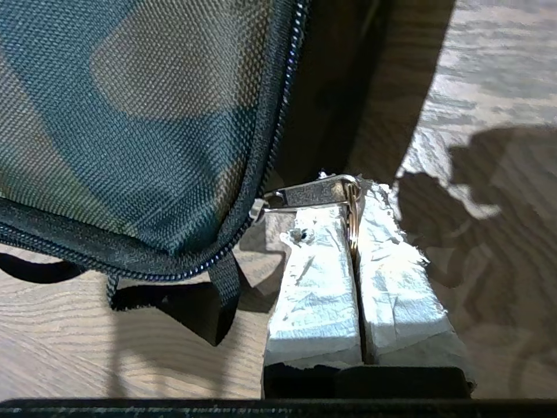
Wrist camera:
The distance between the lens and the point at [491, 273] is 0.23 meters.
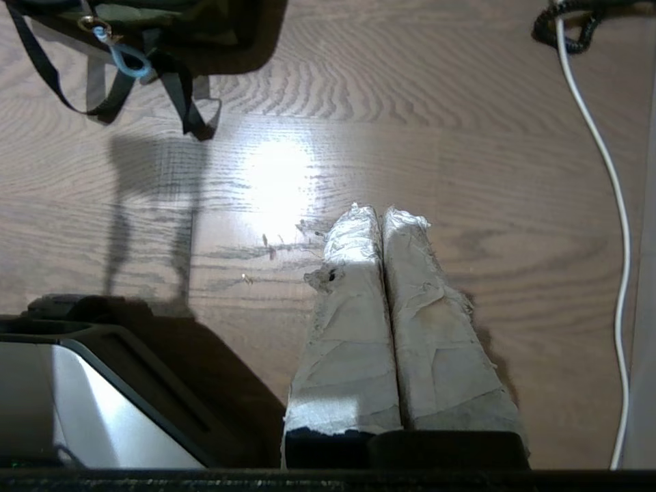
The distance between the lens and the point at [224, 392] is 0.60 meters.
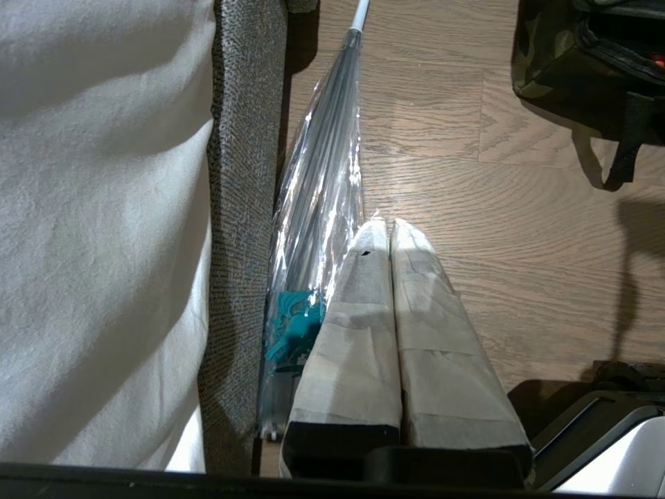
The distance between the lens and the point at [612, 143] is 0.60 meters.
